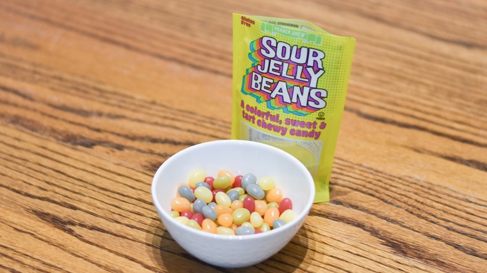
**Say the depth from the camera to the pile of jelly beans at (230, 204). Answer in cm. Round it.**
61 cm.

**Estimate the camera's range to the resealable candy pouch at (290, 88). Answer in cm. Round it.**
63 cm.

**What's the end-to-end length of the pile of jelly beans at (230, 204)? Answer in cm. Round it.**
10 cm.

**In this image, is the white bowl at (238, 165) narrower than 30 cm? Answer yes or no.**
Yes.

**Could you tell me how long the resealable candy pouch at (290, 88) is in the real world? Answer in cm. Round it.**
16 cm.

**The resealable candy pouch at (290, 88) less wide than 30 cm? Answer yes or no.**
Yes.

